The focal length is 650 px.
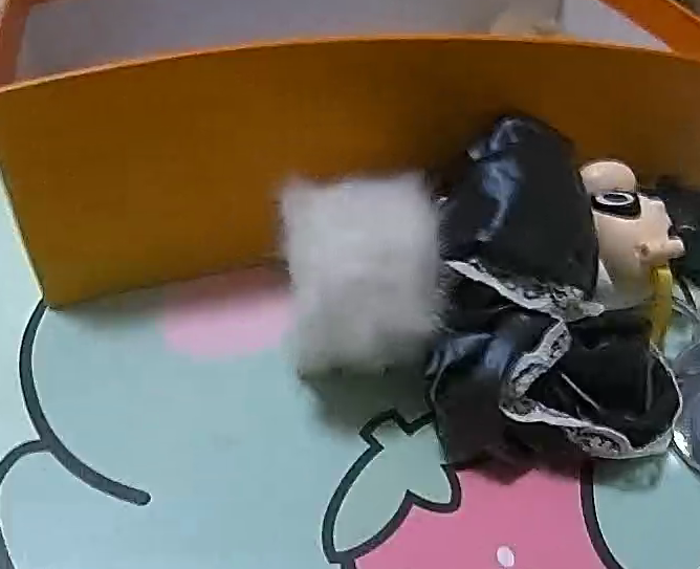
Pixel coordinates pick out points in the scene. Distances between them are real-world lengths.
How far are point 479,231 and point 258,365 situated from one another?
6.5cm

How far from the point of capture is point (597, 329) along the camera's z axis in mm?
135

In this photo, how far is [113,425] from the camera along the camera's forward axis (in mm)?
144

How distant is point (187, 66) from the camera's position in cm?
13.8

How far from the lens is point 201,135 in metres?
0.15

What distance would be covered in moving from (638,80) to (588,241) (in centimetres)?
6.5

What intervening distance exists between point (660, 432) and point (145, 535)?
117mm

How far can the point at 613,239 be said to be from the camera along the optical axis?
0.528ft

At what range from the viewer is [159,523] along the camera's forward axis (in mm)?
128

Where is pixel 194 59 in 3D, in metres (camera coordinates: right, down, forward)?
(-0.033, -0.051, 0.136)

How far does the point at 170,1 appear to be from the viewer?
238 millimetres

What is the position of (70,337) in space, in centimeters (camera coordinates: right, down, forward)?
(-7.4, 1.2, 16.2)

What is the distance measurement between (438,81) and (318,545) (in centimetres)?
11.5

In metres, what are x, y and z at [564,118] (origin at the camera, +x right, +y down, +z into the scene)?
(0.062, -0.050, 0.178)

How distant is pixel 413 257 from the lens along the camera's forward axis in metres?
0.14

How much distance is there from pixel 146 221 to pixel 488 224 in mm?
85

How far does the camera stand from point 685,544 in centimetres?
13.3

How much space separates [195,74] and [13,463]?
0.327ft
